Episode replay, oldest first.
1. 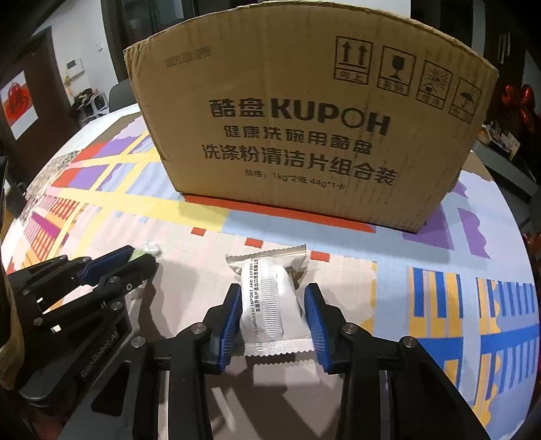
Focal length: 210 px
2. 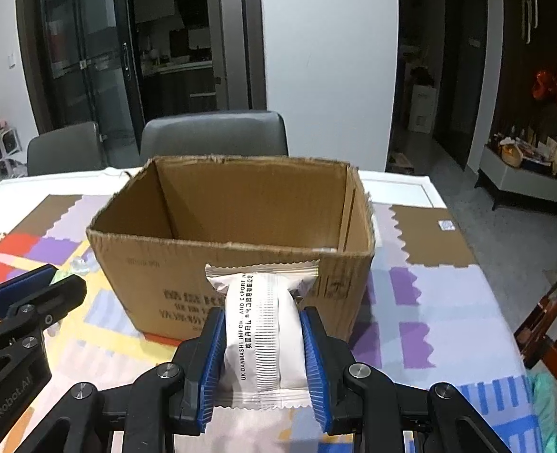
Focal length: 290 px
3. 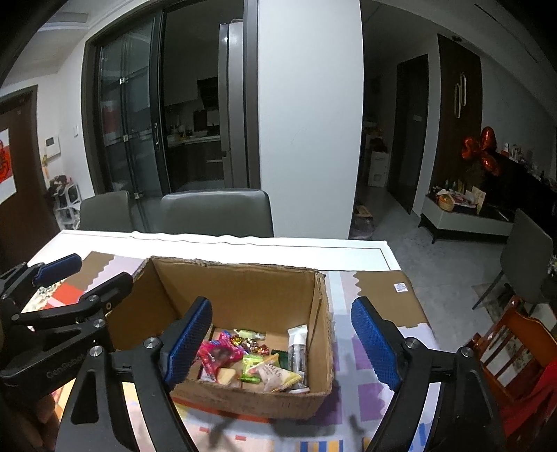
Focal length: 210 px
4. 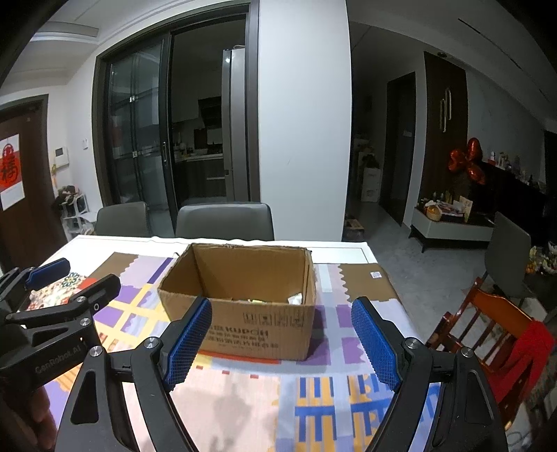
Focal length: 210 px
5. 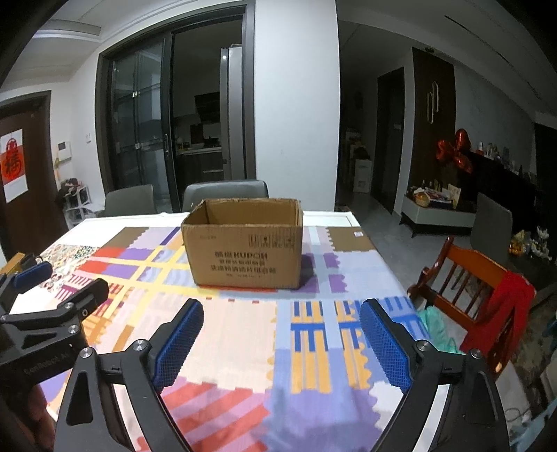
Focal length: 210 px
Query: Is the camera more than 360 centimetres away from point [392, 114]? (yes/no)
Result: no
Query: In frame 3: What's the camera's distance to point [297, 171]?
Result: approx. 123.9 centimetres
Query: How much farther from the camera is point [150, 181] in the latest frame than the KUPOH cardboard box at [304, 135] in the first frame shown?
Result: 155.2 centimetres
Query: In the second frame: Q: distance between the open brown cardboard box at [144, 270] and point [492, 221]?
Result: approx. 222.3 centimetres
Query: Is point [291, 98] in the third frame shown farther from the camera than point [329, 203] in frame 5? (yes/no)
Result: no
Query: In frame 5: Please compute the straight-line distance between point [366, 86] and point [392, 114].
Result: approx. 104.4 centimetres
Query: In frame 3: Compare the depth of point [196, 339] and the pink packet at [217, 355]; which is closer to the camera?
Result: point [196, 339]
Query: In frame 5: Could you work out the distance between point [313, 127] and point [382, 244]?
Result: approx. 134.1 centimetres
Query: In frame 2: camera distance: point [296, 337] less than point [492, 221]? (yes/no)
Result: yes
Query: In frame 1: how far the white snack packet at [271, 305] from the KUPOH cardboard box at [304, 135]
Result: approx. 9.5 centimetres
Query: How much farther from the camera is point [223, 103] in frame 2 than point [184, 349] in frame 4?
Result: 147.4 centimetres
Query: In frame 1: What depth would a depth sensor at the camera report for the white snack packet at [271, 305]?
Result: approx. 10.2 centimetres
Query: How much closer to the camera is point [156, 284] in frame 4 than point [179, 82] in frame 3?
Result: 202.1 centimetres
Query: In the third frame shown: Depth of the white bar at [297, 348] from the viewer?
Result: approx. 27.0 centimetres
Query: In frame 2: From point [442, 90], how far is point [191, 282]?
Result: approx. 345.7 centimetres
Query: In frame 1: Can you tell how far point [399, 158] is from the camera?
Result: approx. 10.2 centimetres
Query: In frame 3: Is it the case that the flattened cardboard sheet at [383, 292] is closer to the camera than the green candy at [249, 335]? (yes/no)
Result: no
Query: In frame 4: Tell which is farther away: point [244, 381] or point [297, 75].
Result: point [297, 75]
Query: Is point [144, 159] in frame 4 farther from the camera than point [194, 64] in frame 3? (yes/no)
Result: no
